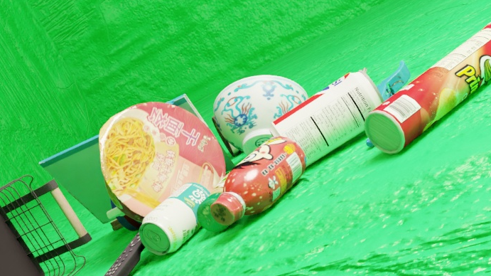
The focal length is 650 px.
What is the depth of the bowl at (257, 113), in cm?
96.1
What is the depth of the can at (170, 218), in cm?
80.0
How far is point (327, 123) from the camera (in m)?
0.768
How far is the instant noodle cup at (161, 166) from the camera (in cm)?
91.9
